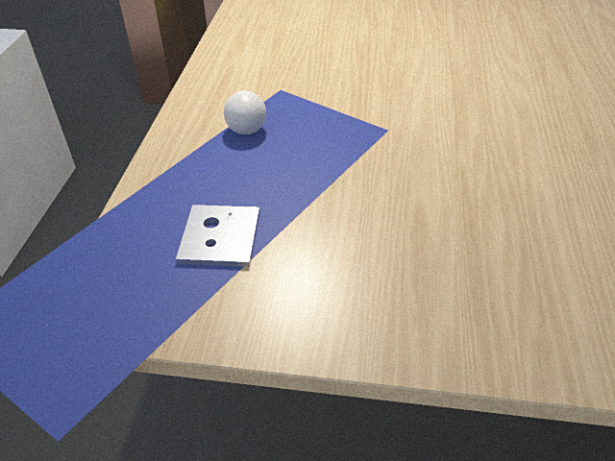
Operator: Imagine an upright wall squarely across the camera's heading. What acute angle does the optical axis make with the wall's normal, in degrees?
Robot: 44
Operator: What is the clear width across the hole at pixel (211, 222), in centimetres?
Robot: 2.1
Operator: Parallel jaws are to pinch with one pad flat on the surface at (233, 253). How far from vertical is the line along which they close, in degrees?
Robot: 0
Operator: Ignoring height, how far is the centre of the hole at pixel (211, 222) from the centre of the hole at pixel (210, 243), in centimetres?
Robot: 3.8
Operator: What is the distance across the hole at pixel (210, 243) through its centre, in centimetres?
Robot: 1.4
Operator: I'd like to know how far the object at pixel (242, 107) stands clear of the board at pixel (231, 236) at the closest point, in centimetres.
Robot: 15.9
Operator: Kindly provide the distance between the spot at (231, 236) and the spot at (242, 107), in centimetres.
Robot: 23.3
